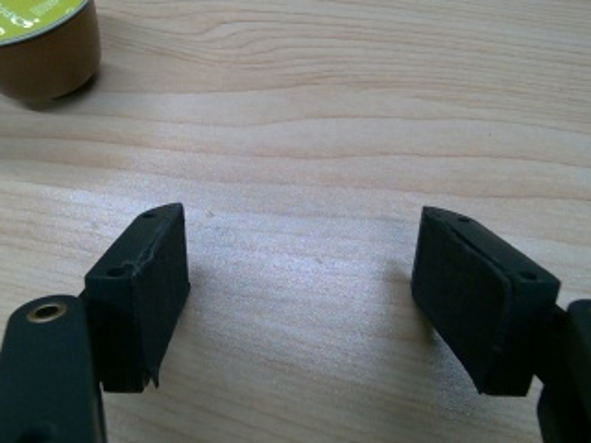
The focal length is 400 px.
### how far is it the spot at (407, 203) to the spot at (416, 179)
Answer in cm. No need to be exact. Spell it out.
one centimetre

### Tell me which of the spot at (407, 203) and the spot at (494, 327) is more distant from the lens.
the spot at (407, 203)

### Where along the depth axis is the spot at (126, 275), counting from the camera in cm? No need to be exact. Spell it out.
six centimetres

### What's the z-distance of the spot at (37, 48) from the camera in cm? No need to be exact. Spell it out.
ten centimetres

